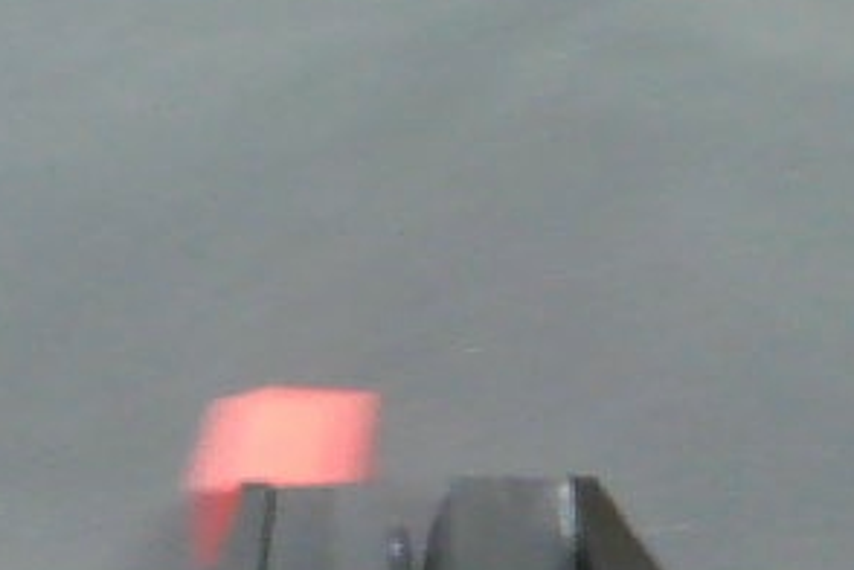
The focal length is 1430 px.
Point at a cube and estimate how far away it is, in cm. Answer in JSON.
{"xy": [283, 437], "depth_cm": 39.3}
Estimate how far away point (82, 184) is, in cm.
54.0
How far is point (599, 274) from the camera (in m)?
0.493
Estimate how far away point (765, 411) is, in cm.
44.1
